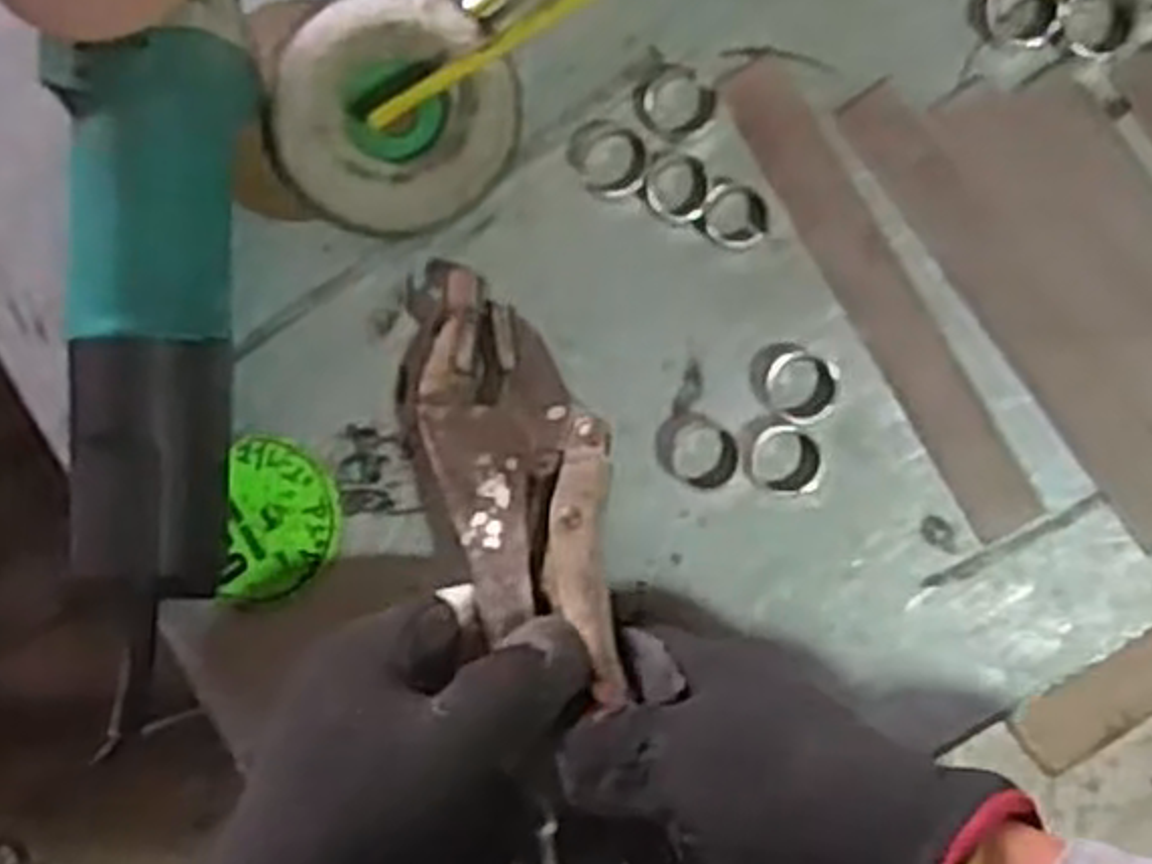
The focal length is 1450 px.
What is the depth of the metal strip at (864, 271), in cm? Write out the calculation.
Edge pixels: (744, 62), (1014, 538)
True size ≈ 19.7 cm
Apparent size = √((1014 − 744)² + (538 − 62)²) = 547 px
Depth = focal length × true size ÷ apparent size = 1450 × 19.7 ÷ 547 = 52.2 cm
